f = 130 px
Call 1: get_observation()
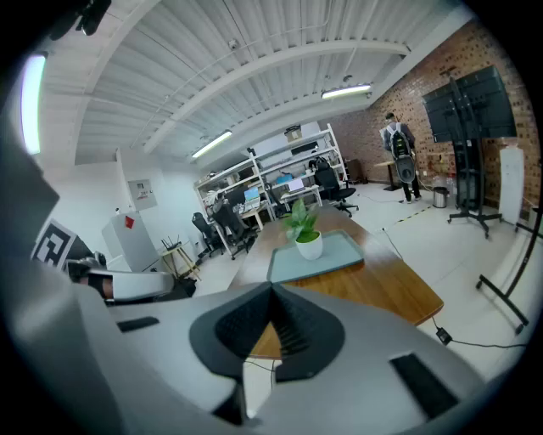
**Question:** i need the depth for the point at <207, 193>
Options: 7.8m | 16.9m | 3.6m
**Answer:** 3.6m

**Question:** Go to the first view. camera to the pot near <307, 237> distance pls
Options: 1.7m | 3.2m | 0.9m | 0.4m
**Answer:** 0.4m

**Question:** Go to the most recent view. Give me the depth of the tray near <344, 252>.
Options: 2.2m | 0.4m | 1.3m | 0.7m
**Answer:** 0.4m

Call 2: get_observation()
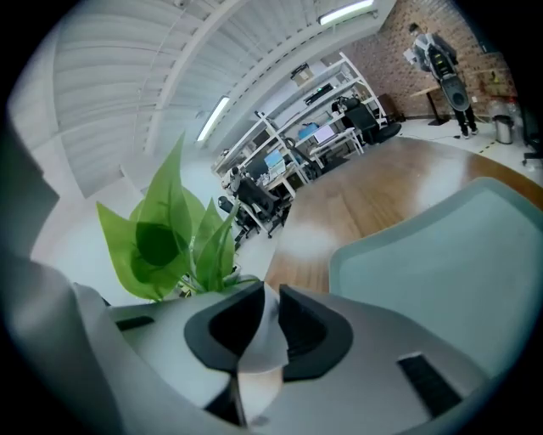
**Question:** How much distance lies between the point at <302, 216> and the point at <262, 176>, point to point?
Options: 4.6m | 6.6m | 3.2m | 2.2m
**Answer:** 2.2m

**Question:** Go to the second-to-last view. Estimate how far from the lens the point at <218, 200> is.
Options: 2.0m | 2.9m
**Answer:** 2.0m

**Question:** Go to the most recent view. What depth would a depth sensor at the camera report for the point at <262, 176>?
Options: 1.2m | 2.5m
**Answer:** 2.5m

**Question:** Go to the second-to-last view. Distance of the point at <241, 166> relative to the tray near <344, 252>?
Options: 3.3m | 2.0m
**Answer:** 3.3m

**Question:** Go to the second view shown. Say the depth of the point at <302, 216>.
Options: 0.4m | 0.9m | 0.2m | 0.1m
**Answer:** 0.4m

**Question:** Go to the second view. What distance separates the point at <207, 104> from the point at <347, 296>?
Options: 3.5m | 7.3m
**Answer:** 3.5m

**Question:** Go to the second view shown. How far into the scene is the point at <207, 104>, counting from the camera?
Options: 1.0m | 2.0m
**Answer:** 2.0m

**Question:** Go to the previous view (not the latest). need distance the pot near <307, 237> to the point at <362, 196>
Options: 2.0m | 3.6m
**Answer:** 3.6m

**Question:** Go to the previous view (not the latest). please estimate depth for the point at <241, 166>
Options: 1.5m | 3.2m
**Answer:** 3.2m

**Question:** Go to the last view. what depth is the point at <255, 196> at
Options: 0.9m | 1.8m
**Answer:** 1.8m

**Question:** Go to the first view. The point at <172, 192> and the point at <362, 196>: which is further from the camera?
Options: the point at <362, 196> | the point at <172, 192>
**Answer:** the point at <362, 196>

